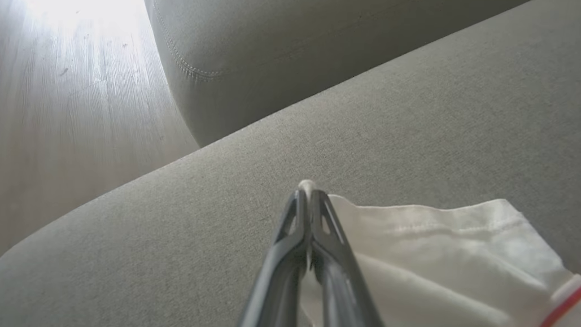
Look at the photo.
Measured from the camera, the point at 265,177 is 0.208 metres away.
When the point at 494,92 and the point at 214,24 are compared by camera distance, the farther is the point at 214,24.
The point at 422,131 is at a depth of 0.192 metres.
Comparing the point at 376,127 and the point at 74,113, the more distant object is the point at 74,113.
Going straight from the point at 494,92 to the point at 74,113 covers 1.078 metres.
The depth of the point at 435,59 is 0.232 metres.
